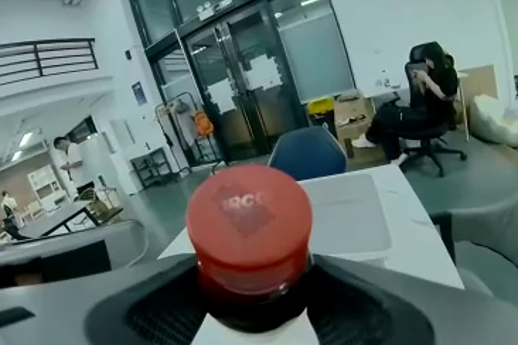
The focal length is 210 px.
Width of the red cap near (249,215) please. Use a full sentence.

For the red cap near (249,215), the width is 6.5cm.

